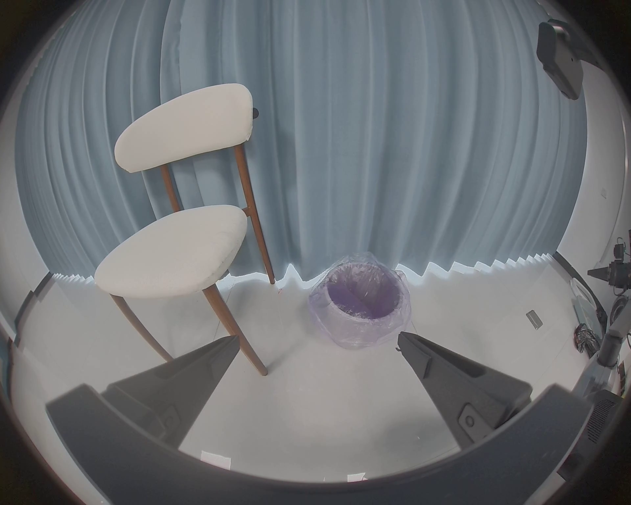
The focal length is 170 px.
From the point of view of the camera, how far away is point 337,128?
46.3 centimetres

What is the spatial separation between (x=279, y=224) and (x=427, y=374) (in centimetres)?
67.6

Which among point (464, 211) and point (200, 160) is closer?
point (200, 160)

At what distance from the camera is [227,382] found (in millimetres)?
439

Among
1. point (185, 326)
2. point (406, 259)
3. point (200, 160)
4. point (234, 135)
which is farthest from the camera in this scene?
point (406, 259)

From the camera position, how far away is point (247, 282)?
0.821m

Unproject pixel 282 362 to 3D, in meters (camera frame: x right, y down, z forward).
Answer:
(-0.114, 0.370, 0.511)

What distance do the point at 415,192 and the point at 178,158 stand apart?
2.627 ft

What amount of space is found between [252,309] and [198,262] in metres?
0.504

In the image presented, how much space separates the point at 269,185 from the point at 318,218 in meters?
0.221

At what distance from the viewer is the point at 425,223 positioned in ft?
2.186

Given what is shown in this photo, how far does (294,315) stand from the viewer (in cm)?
67.1

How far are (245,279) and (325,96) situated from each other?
0.841m

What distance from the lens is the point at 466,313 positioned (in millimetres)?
604

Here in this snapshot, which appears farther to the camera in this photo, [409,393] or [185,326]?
[185,326]

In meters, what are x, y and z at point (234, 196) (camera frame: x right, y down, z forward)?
(-0.309, -0.216, 0.588)

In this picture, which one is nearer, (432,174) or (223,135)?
(223,135)

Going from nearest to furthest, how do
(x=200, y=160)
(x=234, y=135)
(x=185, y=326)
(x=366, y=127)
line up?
(x=234, y=135)
(x=366, y=127)
(x=200, y=160)
(x=185, y=326)

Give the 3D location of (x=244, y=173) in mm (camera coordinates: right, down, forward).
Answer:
(-229, -256, 492)

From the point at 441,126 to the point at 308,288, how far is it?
0.875 metres

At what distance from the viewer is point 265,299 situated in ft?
2.426

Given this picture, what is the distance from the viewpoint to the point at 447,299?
68.2 cm

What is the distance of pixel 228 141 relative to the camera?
1.221 feet
